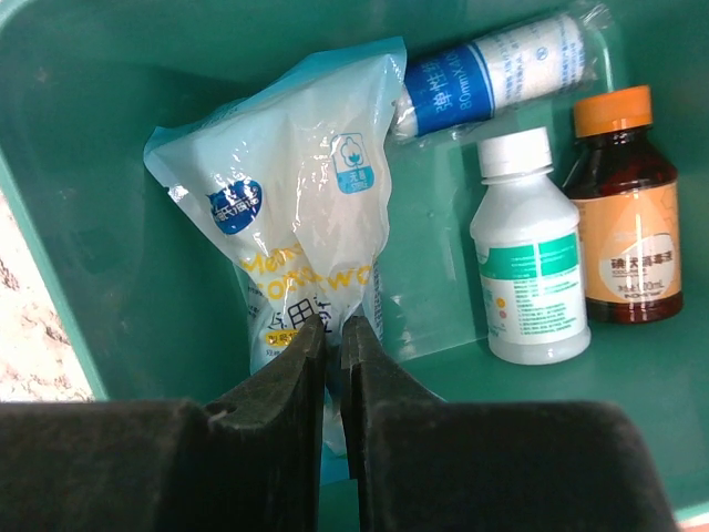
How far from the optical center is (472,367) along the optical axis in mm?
205

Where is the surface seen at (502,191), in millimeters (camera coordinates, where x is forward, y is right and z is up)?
(179, 60, 32)

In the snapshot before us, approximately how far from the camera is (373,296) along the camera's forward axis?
14.2 cm

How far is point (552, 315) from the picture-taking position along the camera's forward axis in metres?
0.181

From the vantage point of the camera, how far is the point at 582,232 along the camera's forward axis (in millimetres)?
188

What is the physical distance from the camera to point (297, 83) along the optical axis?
0.416ft

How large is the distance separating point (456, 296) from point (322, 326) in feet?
0.355

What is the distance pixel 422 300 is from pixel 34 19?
178 millimetres

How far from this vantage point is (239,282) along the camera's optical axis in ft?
0.681

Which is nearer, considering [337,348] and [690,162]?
[337,348]

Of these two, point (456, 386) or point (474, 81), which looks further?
point (456, 386)

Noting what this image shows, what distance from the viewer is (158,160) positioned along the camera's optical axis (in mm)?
137

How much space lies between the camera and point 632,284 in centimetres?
18.3

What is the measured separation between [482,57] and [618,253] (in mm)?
98

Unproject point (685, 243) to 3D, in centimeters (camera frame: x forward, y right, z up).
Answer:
(18.8, 14.3, 1.1)

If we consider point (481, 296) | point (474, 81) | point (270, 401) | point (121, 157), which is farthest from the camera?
point (481, 296)

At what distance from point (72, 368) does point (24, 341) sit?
0.026 m

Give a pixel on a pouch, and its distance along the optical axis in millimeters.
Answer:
(299, 200), 127 millimeters
